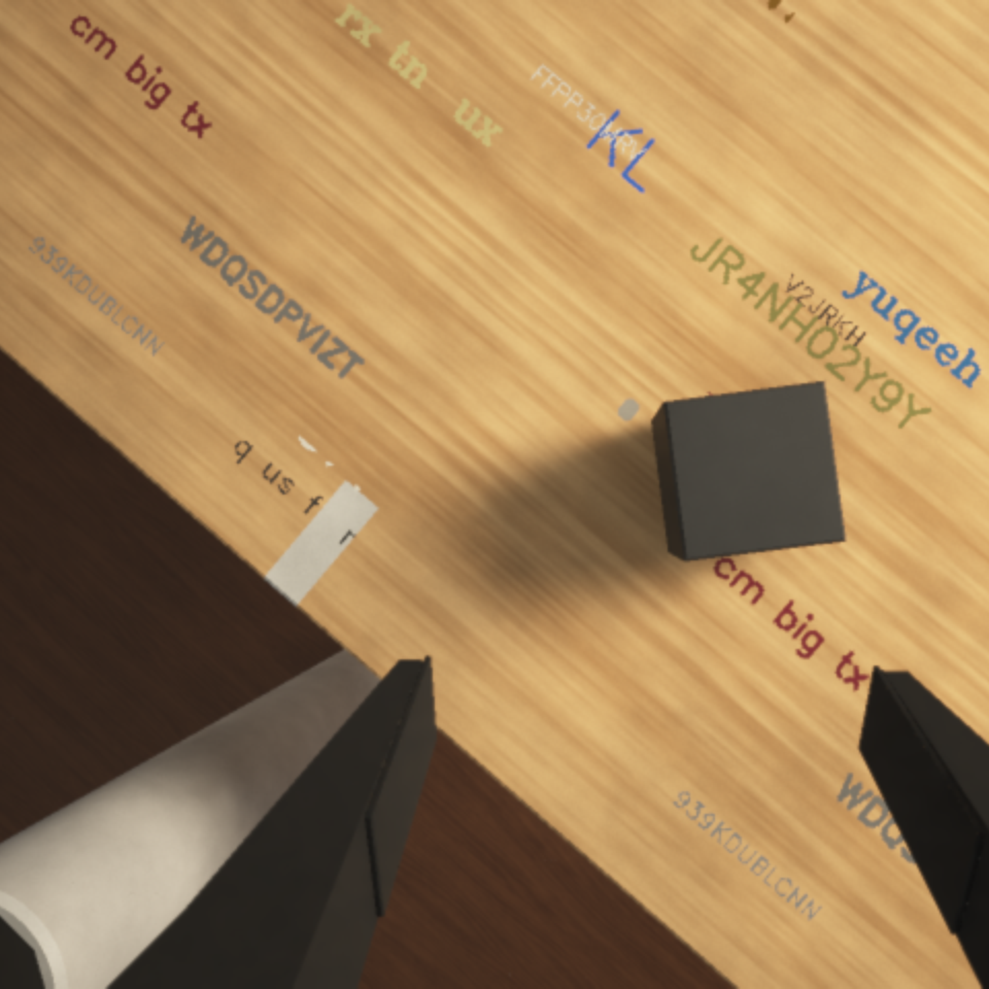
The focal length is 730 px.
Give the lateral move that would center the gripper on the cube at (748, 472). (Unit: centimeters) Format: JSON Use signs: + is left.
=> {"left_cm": -4.4}
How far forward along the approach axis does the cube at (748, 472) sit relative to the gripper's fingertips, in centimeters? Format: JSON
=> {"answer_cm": 13.9}
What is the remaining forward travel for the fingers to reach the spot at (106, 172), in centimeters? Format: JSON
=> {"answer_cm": 24.1}
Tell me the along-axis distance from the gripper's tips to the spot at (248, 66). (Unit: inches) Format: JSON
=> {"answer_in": 10.1}
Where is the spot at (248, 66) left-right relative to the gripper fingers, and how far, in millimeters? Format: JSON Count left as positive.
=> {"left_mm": 157}
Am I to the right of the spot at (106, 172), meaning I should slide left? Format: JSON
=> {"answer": true}
